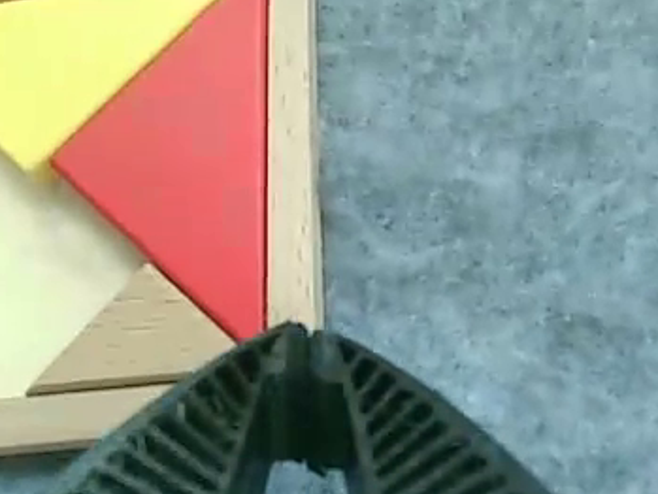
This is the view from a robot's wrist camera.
**What depth does the camera see pixel (449, 148) at? No need to be exact. Spell it out.**
Seventeen centimetres

**Need depth of the square wooden tray at (293, 110) from the camera. No need to be exact. Spell it out.**
Seventeen centimetres

**please estimate depth for the yellow triangle at (61, 44)
No need to be exact. Spell it out.**
Nineteen centimetres

**Tell me the distance from the camera to the red triangle at (195, 157). No need to be exact. Spell it out.**
Eighteen centimetres

